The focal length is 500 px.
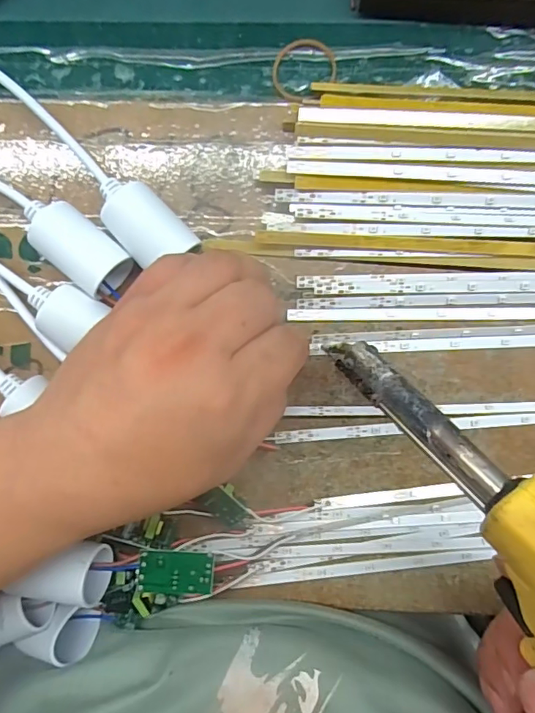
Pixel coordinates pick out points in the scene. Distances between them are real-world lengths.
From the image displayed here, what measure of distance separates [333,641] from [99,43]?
319mm

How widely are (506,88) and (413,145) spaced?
0.207 ft

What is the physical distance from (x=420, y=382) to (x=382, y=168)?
0.107 metres

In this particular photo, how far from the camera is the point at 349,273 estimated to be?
256mm

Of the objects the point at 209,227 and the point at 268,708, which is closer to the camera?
the point at 268,708

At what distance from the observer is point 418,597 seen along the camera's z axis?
10.37 inches

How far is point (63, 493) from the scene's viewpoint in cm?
18.3

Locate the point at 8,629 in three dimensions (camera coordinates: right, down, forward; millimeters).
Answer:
(-125, 132, 240)

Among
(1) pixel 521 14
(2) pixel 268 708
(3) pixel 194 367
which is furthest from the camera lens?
(1) pixel 521 14

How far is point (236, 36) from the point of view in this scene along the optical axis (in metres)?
0.256

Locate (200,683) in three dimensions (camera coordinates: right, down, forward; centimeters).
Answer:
(-3.0, 14.6, 22.0)

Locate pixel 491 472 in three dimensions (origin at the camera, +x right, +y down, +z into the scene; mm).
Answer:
(82, 42, 183)

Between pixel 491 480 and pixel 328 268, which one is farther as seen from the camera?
pixel 328 268

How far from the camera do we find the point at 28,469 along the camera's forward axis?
18.4cm

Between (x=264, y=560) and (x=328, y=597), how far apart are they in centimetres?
4.3

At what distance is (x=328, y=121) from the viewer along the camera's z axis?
23.9cm

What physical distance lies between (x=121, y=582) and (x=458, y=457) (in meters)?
0.176

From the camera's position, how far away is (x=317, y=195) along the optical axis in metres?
0.245

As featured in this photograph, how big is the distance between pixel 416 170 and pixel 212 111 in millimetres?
105

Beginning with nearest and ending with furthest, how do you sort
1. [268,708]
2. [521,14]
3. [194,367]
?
[194,367] → [268,708] → [521,14]

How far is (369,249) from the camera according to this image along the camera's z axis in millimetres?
250

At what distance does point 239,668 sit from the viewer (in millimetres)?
226

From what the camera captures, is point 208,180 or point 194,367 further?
point 208,180
